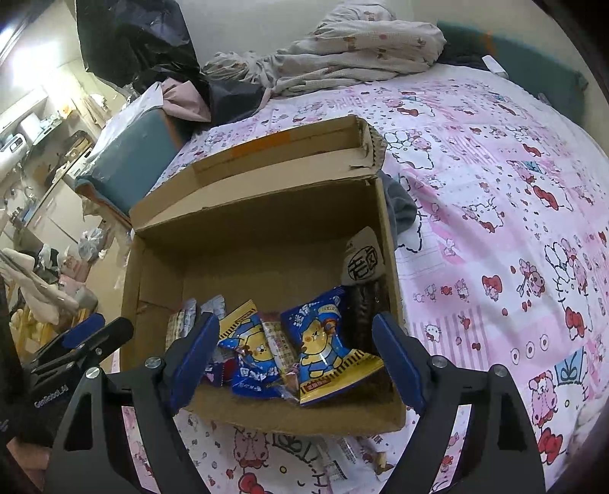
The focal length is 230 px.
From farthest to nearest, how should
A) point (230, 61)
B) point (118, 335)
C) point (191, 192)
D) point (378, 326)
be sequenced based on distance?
point (230, 61), point (191, 192), point (118, 335), point (378, 326)

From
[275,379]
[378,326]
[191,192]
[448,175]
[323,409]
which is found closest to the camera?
[378,326]

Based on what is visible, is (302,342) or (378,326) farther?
(302,342)

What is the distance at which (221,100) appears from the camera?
684 millimetres

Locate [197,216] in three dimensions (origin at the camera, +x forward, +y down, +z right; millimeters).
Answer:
(214, -36, -95)

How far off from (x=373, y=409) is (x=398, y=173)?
0.309 meters

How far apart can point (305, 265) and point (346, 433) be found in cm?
18.3

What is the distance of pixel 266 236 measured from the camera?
0.850 feet

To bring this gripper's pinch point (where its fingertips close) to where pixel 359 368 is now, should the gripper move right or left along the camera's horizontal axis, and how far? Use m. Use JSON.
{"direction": "right", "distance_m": 0.050}

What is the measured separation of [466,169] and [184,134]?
963 mm

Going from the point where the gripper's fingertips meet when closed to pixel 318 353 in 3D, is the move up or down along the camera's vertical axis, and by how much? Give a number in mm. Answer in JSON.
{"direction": "down", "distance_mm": 48}

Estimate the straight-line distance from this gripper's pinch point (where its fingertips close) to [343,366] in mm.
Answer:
74

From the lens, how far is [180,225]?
0.750 feet

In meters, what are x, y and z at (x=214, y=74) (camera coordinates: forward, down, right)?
(0.752, -0.772, -0.346)

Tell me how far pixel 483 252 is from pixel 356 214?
0.166 meters

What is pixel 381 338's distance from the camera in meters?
0.098

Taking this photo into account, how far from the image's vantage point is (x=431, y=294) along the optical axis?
221mm

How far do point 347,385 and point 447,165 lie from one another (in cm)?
34.4

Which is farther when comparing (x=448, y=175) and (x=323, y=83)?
(x=323, y=83)

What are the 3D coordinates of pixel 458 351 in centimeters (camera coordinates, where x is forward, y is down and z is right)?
(17.7, 9.9, 16.4)

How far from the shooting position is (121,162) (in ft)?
1.504

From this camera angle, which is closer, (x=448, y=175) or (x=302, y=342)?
(x=302, y=342)

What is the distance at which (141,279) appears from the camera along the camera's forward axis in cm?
24.3

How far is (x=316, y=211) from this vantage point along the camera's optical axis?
0.688ft

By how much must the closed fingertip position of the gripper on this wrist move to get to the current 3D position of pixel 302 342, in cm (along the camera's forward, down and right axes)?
(7.4, 4.5, 0.6)

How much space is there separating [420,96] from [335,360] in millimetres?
646

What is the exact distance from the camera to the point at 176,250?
0.291m
